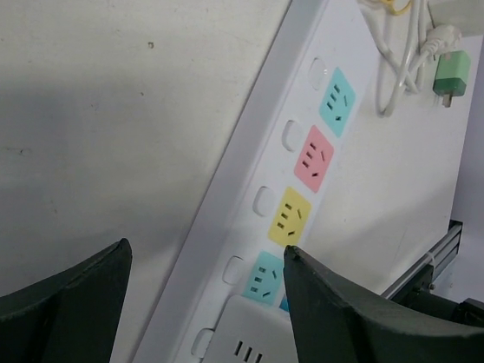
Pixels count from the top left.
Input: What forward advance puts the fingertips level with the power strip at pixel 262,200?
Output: Something like 4.2 cm.
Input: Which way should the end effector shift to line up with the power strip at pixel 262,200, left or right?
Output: It's right for the power strip at pixel 262,200.
